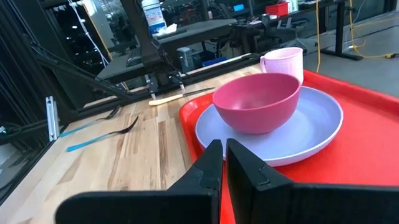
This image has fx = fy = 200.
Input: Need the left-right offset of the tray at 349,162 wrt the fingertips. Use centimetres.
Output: 18.8 to the right
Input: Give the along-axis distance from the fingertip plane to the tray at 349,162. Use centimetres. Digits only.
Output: 13.6
